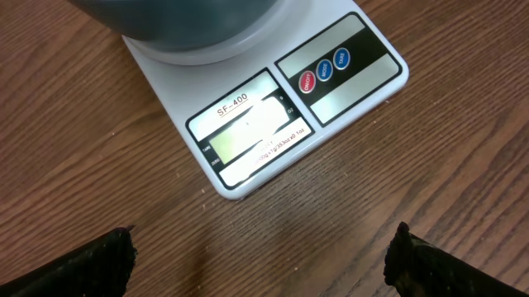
Ignoring sideways offset, the white scale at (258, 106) is ahead of the fingertips along the gripper's axis by 102 millimetres.
